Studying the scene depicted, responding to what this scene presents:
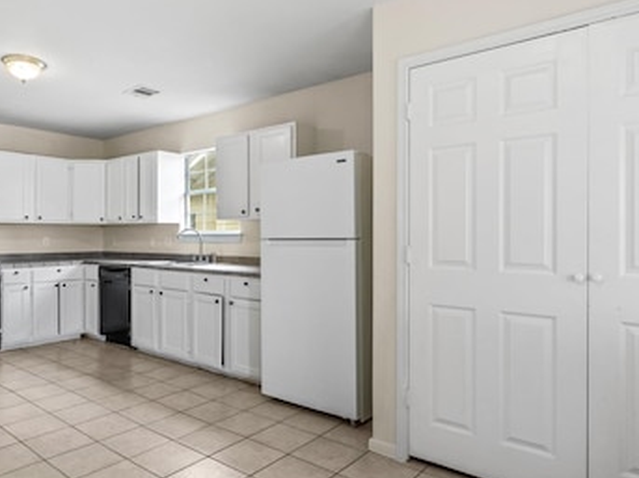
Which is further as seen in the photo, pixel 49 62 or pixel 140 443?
pixel 49 62

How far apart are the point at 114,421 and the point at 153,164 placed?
10.0 ft

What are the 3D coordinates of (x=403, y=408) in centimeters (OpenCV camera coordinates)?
(44, 95, 277)

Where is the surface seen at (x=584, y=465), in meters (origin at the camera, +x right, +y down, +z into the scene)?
(1.16, 1.02, 2.34)

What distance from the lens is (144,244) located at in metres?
5.87

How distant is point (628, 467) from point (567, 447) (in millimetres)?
223

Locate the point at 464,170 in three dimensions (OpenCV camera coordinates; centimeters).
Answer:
(72, -35, 260)

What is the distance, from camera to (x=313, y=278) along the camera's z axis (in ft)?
11.0

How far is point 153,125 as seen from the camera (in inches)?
225

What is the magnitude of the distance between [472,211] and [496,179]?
0.19 m

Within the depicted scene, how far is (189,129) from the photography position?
544 centimetres

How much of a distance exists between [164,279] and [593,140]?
370cm

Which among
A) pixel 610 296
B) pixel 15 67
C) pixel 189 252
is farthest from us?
pixel 189 252

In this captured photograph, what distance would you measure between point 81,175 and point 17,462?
4018 mm

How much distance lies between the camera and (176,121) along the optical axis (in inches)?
218

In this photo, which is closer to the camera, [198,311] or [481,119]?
[481,119]

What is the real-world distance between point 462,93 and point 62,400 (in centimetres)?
343

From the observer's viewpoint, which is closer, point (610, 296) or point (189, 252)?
point (610, 296)

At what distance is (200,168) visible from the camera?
5.43m

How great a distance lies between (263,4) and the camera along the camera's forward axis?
2828 millimetres

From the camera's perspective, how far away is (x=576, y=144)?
234 cm

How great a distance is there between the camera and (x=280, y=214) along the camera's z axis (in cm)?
351

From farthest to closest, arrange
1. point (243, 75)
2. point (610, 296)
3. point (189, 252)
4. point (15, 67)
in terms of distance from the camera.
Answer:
1. point (189, 252)
2. point (243, 75)
3. point (15, 67)
4. point (610, 296)
